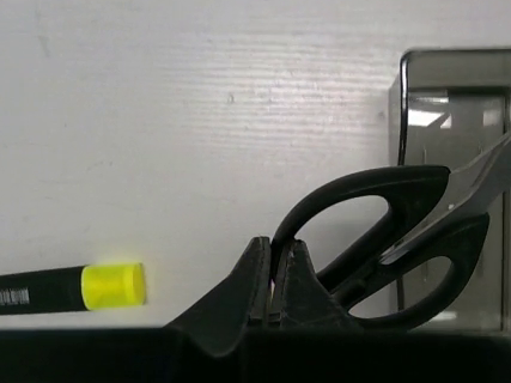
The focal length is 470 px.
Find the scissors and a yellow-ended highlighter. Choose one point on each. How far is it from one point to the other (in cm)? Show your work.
Scissors: pixel (438, 195), depth ~ 13.9 cm
Yellow-ended highlighter: pixel (89, 287), depth ~ 27.5 cm
Offset across the image ~ 17.3 cm
Depth offset = 27.5 - 13.9 = 13.6 cm
Straight-line distance = sqrt(offset across the image**2 + depth offset**2) = sqrt(17.3**2 + 13.6**2) = 22.0 cm
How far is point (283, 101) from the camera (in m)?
0.279
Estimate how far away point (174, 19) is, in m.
0.280
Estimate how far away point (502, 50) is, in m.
0.209
